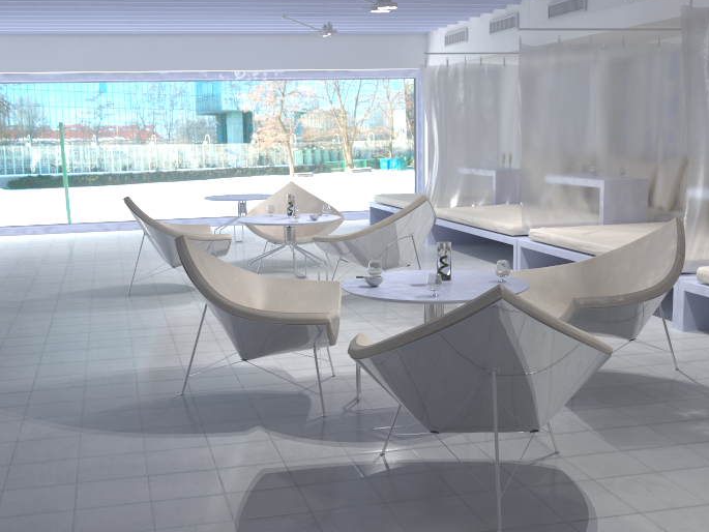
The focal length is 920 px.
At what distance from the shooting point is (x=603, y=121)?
764 centimetres

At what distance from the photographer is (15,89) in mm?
12713

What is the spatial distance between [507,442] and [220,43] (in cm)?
908

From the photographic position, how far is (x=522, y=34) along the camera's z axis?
9620 mm

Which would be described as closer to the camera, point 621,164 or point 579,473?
point 579,473

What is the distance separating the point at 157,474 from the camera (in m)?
3.29

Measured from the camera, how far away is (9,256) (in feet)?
31.0

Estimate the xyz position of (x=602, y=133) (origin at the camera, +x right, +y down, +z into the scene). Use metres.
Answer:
(2.04, -1.09, 7.66)

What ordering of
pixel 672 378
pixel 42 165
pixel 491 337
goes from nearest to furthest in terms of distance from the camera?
pixel 491 337
pixel 672 378
pixel 42 165

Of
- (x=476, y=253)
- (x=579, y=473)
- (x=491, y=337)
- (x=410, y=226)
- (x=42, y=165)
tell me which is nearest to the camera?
(x=491, y=337)

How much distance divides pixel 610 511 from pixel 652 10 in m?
5.46

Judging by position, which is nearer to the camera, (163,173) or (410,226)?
(410,226)

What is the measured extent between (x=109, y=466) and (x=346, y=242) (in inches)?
131

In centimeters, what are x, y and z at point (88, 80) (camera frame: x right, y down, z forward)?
(-333, -233, 1141)

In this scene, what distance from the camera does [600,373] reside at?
4.59 metres

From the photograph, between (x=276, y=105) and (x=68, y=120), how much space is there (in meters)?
3.02

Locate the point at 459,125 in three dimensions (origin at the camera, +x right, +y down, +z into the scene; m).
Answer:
(1.09, -1.46, 9.67)

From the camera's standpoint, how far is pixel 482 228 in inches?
327

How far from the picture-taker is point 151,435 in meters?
3.72

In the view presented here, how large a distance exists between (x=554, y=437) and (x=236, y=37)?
29.8ft

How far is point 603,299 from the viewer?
4039 mm

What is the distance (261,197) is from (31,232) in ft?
11.7

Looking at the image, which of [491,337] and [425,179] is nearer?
[491,337]
